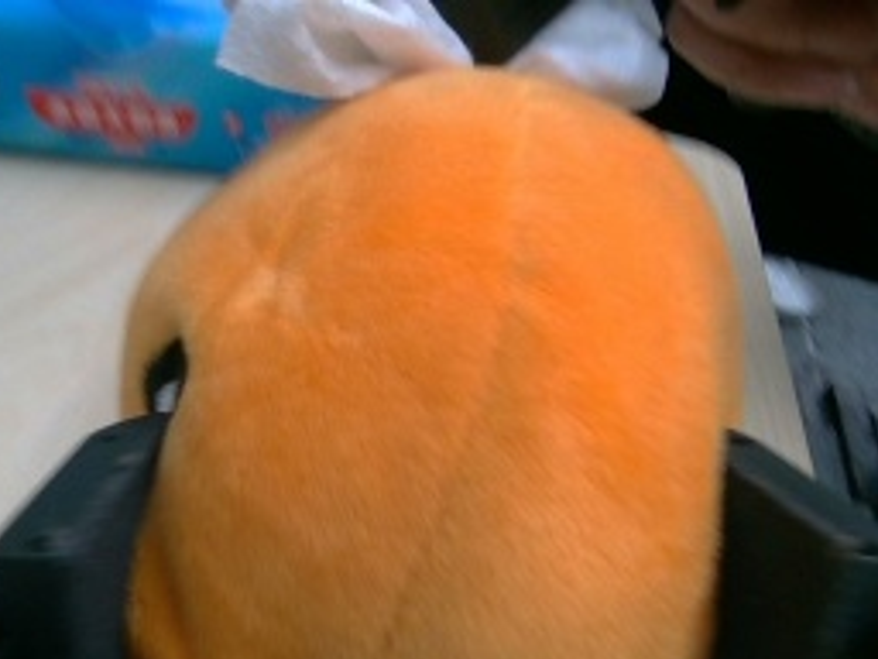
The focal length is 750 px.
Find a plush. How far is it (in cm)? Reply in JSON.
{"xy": [433, 307], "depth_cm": 7.5}
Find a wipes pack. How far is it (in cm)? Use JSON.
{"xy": [80, 77], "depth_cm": 26.7}
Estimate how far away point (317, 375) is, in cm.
7.6
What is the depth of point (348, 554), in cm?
7.1
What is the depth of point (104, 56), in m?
0.26
